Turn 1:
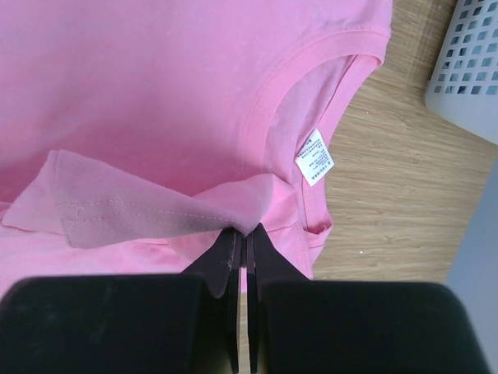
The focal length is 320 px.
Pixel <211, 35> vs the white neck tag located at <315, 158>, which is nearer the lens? Pixel <211, 35>.
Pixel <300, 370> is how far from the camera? 29 millimetres.
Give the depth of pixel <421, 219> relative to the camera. 378 millimetres.
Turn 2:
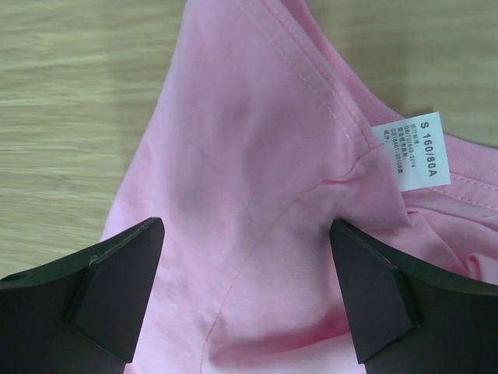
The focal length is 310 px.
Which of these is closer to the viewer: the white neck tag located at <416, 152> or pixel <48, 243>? The white neck tag located at <416, 152>.
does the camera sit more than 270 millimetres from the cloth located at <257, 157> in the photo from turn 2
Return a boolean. False
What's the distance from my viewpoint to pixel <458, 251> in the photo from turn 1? 444 millimetres.
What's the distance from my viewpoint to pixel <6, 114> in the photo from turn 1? 181 millimetres.
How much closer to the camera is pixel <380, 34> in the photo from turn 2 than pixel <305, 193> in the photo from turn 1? 159 millimetres.
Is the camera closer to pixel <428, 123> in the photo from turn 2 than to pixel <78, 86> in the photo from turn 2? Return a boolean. True
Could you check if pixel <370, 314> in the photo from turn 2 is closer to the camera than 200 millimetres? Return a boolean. True
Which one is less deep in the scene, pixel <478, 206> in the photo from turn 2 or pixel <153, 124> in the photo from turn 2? Pixel <478, 206> in the photo from turn 2.
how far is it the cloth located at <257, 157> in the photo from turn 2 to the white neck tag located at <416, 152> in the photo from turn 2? 70 millimetres.
